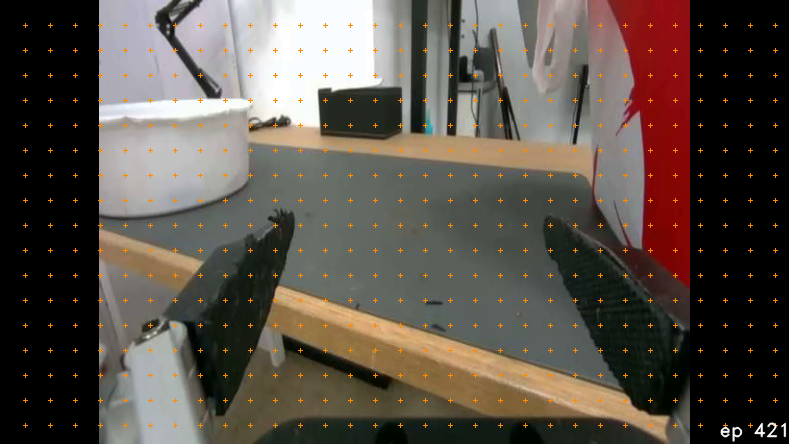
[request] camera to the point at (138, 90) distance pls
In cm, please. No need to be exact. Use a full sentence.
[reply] Seen from the camera, the point at (138, 90) lies at a depth of 106 centimeters.
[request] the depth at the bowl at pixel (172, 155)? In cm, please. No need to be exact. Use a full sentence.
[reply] The distance from the camera to the bowl at pixel (172, 155) comes out to 36 centimeters.
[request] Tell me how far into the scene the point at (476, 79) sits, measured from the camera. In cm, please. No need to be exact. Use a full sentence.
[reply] Relative to the camera, the point at (476, 79) sits at a depth of 228 centimeters.
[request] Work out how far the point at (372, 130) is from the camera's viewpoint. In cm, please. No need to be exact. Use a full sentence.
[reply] The camera depth at the point at (372, 130) is 78 centimeters.
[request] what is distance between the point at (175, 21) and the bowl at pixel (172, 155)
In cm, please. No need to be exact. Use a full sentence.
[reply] distance from the point at (175, 21) to the bowl at pixel (172, 155) is roughly 73 centimeters
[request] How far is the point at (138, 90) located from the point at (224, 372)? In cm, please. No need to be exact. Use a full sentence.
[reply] Between the point at (138, 90) and the point at (224, 372), the distance is 137 centimeters.
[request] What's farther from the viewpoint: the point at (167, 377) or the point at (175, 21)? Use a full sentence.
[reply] For the point at (167, 377) versus the point at (175, 21), the deeper object is the point at (175, 21).
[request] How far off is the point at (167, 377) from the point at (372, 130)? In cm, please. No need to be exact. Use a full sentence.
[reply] distance from the point at (372, 130) to the point at (167, 377) is roughly 75 centimeters
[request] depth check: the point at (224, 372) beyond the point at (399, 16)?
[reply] No.
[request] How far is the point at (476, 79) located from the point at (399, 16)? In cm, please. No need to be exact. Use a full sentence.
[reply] A string stretched from the point at (476, 79) to the point at (399, 16) would measure 147 centimeters.
